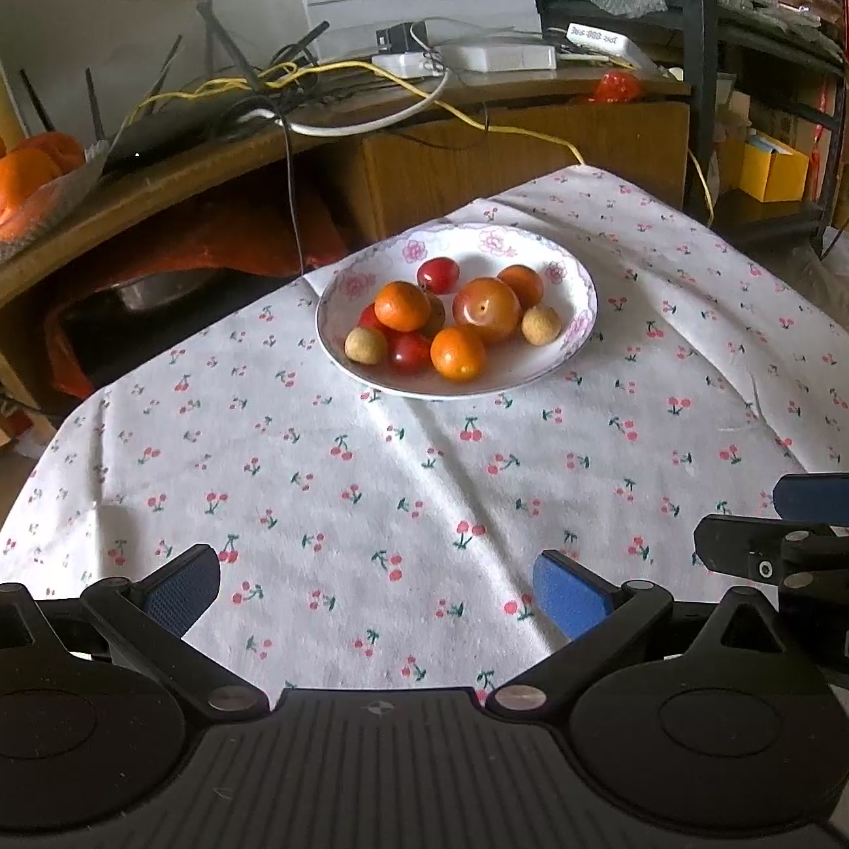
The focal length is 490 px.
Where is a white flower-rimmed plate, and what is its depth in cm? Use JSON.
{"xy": [577, 288], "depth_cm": 28.3}
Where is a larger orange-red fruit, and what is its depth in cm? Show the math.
Position in the image: (487, 309)
Endpoints: (460, 289), (517, 327)
Apparent size = √((517 - 460)² + (327 - 289)²) = 69 px
Real size ≈ 4.0 cm
Distance = focal length × real size / apparent size = 490 × 4.0 / 69 = 28.4 cm
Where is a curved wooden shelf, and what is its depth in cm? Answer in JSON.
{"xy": [133, 196], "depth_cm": 31.8}
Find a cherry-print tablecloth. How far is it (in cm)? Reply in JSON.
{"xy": [381, 471], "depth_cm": 26.5}
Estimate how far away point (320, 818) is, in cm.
4.0
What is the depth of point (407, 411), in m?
0.282
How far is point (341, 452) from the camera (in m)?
0.278
